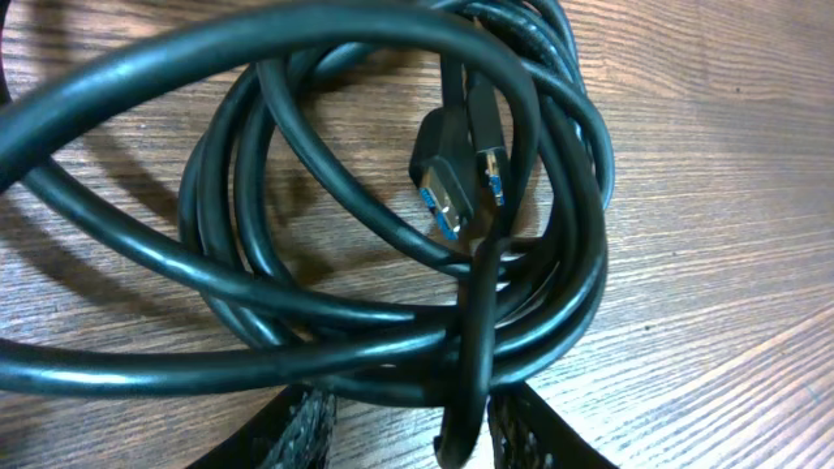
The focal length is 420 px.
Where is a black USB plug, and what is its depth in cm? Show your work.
Location: (441, 167)
Opposite edges: (431, 111), (456, 239)
Size in pixels = √((456 − 431)² + (239 − 111)²) = 130 px
Actual size ≈ 3.2 cm
Depth = focal length × actual size ÷ size in pixels = 420 × 3.2 ÷ 130 = 10.3 cm
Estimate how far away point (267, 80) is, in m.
0.078
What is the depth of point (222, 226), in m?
0.078
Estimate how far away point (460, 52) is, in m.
0.064
